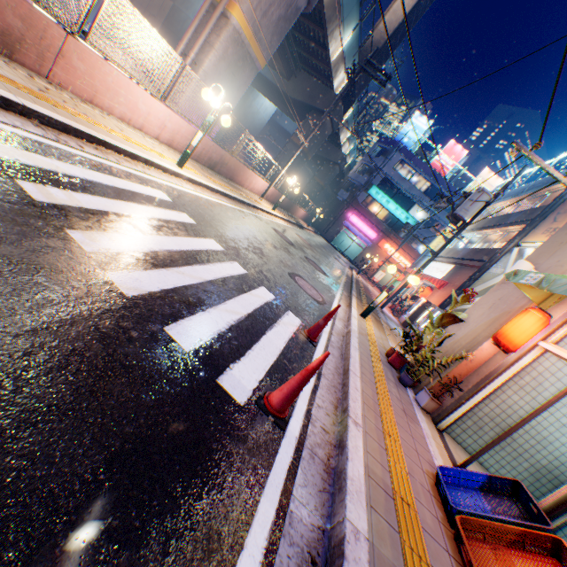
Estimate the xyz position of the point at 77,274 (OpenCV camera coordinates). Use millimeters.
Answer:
(-1839, -83, 2531)

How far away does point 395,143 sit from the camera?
3806 centimetres

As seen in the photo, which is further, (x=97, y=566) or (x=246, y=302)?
(x=246, y=302)

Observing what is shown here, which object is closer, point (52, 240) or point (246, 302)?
point (52, 240)

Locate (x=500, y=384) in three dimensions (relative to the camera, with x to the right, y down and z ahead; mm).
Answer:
(4047, 1879, 5297)

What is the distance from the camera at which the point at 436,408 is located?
5910 mm

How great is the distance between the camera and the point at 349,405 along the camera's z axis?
3.72 m

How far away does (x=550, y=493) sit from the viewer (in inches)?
127

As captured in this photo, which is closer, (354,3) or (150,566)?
(150,566)

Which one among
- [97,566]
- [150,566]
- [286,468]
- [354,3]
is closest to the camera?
[97,566]

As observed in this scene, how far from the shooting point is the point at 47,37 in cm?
529

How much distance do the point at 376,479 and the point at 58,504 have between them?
2.64 meters

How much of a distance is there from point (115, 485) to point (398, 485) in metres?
2.81

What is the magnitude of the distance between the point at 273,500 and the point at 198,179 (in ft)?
28.7

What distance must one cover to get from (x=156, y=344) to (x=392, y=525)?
2.60 m

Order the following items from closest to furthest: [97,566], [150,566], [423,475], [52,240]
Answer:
[97,566], [150,566], [52,240], [423,475]

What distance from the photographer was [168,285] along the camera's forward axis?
11.2 ft

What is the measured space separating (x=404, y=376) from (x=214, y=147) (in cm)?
1063

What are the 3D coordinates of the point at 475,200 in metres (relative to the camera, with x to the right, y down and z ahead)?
(9.43, -4.07, 13.94)

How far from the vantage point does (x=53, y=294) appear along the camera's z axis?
86.4 inches

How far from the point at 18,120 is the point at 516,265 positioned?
9.24 m

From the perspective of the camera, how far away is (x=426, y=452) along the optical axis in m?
4.27

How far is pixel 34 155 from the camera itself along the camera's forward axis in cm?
362
